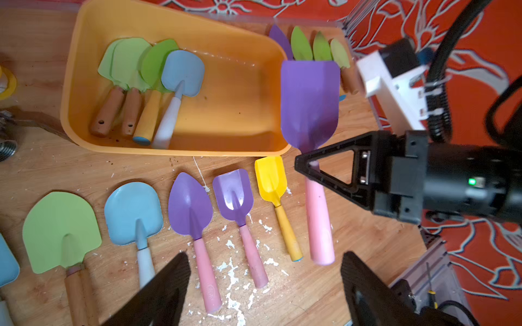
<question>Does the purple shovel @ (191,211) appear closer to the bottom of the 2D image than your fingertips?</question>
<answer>No.</answer>
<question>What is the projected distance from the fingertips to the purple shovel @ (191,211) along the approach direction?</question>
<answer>Approximately 19 cm.</answer>
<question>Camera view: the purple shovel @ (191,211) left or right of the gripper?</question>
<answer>Should be left.</answer>
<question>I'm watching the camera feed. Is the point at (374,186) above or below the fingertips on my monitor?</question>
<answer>The point at (374,186) appears above the fingertips in the shot.</answer>
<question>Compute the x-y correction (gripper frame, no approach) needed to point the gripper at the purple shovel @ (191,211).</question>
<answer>Move the gripper 13 cm to the left and 14 cm down.</answer>
